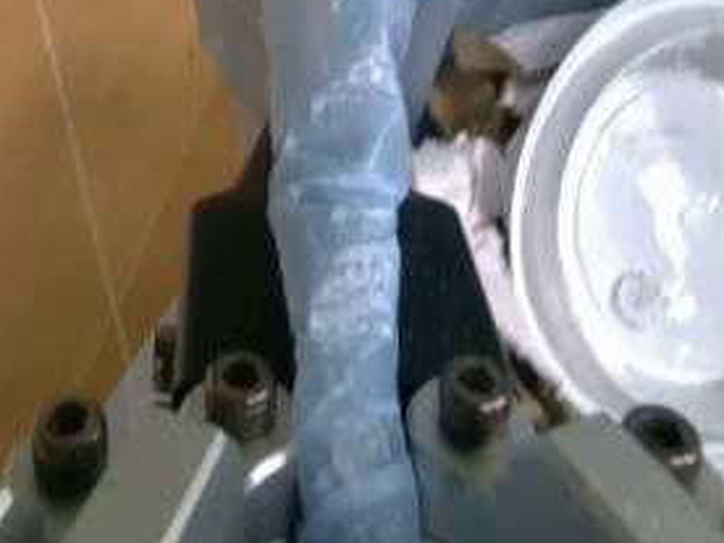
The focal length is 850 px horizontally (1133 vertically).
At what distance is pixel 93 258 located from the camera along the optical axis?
0.442 meters

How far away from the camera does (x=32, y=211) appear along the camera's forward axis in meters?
0.443

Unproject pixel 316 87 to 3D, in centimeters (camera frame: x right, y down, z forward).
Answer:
(-0.6, -1.7, 10.5)

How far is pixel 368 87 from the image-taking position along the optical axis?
10.7 cm

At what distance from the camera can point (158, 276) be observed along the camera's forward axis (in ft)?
1.462

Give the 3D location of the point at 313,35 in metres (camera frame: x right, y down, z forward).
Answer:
(-0.006, -0.023, 0.107)

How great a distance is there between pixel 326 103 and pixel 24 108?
15.88 inches

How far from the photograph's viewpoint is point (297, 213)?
0.105 meters

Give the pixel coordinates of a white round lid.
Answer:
[717, 224]

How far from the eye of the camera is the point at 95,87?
0.470 meters

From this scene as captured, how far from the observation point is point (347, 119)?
10.5 cm

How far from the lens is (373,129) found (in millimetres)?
106

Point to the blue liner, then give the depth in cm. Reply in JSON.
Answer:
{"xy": [350, 195], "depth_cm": 10.5}
